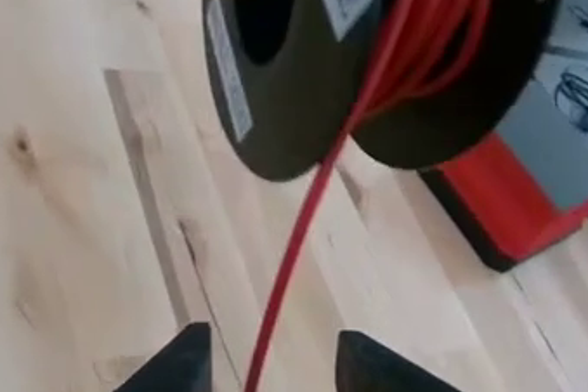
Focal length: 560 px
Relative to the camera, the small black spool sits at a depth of 4 inches.
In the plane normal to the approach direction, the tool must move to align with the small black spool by 0 inches to the right and 2 inches up.
